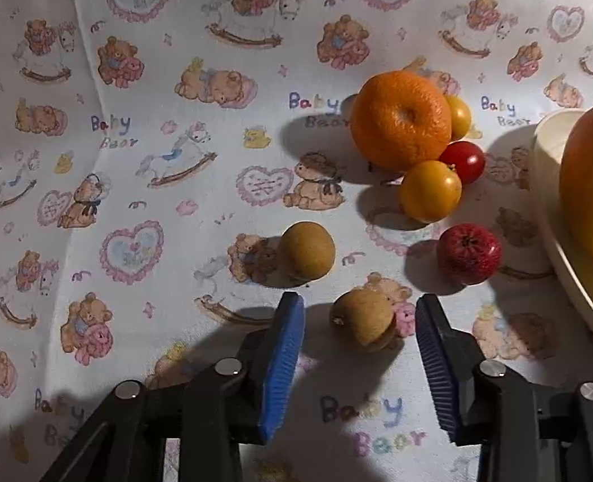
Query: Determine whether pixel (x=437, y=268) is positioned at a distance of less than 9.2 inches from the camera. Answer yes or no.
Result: Yes.
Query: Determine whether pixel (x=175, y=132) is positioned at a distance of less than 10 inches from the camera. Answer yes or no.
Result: Yes.
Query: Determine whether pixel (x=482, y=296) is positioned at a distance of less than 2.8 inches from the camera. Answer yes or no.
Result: No.
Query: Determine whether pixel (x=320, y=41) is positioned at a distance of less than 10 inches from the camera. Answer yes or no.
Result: Yes.
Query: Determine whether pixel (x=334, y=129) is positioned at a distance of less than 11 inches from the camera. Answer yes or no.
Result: Yes.
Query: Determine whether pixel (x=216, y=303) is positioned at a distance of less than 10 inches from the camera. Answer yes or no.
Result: Yes.
